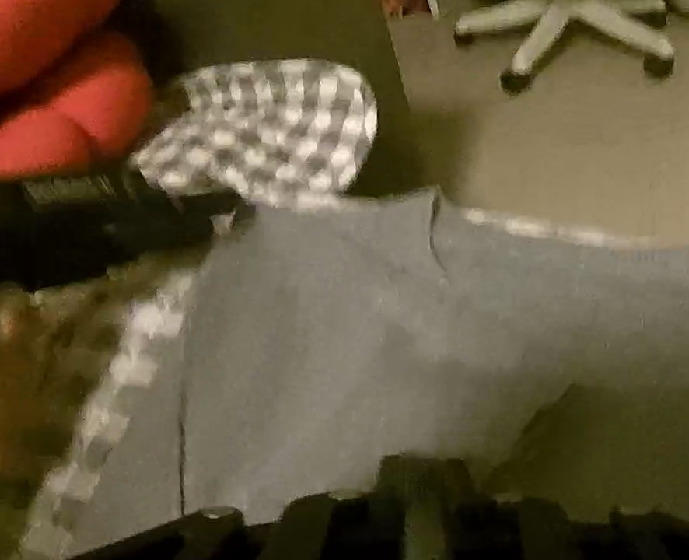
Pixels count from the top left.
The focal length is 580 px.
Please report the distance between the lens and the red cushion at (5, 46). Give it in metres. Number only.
0.388
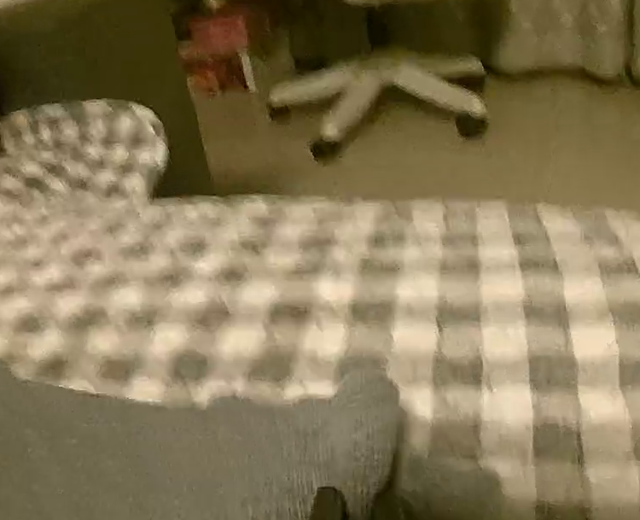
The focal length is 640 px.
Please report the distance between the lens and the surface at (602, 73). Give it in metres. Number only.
1.568
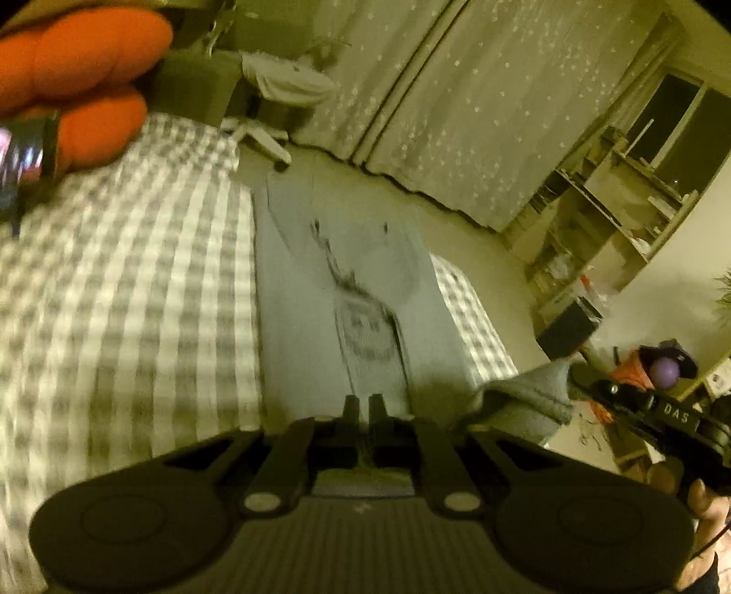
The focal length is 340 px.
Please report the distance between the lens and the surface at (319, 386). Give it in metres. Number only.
0.303
